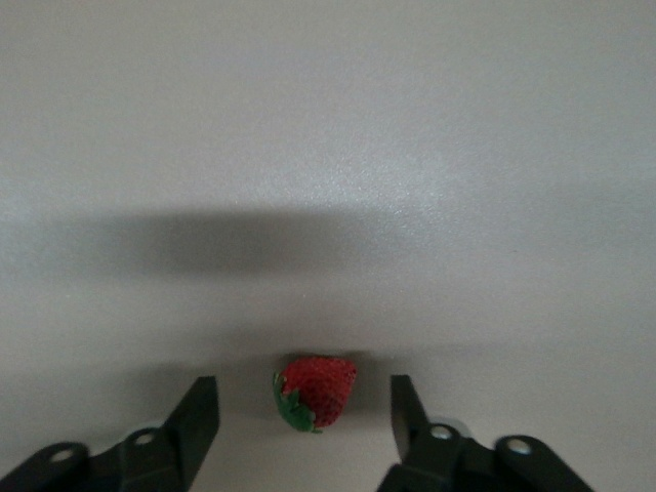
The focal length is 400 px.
* **the strawberry z-depth (inches):** 6
